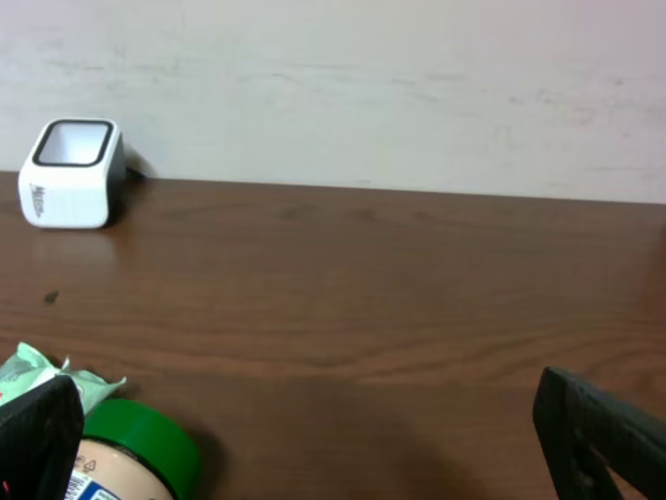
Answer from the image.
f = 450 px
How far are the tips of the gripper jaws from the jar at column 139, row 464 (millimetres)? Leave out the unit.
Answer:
134
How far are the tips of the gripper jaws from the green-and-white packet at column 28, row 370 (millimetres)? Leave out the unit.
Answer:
261
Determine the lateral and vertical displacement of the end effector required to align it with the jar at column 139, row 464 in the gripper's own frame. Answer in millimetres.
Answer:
70 left and 94 down
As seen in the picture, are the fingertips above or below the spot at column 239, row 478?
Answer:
above
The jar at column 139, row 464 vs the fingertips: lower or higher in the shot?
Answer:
lower
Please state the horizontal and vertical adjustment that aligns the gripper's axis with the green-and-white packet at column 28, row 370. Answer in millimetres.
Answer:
174 left and 118 down
